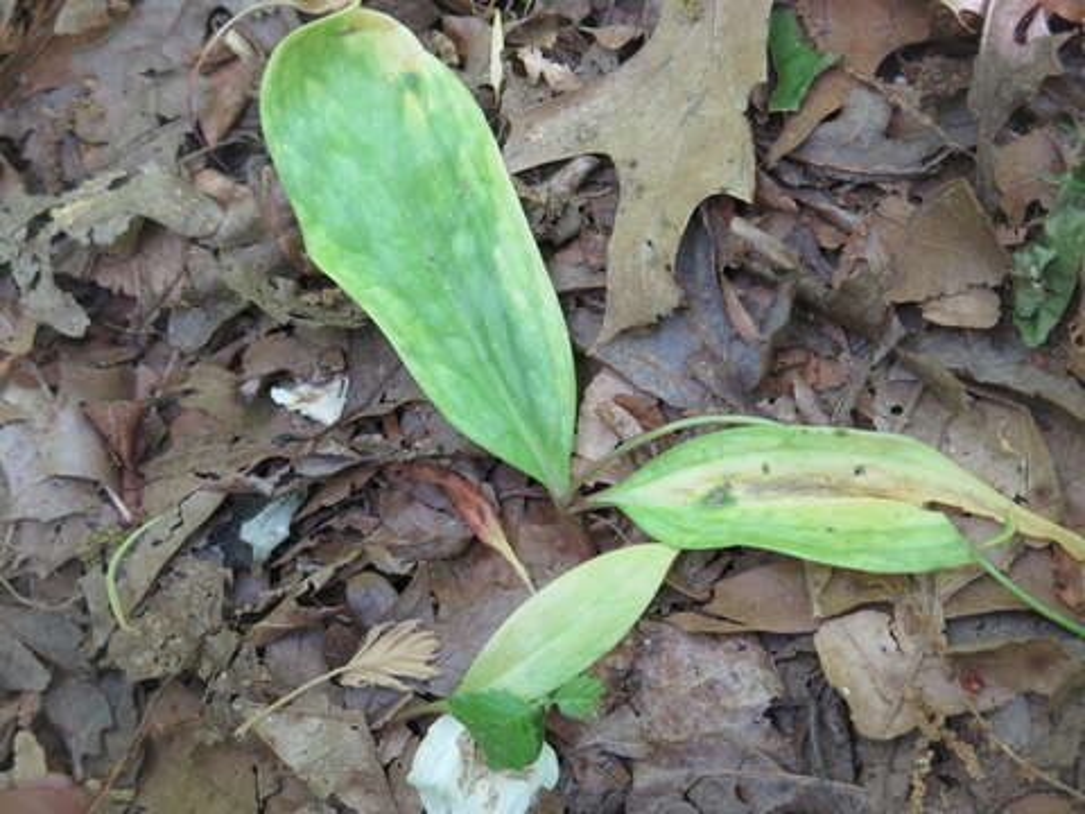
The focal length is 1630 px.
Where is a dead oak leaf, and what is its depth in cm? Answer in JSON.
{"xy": [950, 258], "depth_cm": 48.0}
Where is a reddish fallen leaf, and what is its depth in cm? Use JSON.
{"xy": [473, 512], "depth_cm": 48.7}
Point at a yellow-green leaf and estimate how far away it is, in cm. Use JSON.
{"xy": [423, 231], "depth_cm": 48.1}
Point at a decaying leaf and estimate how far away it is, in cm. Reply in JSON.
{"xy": [923, 674], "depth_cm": 45.3}
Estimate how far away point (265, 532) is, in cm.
49.4
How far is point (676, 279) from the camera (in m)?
0.493
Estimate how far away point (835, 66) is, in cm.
50.0
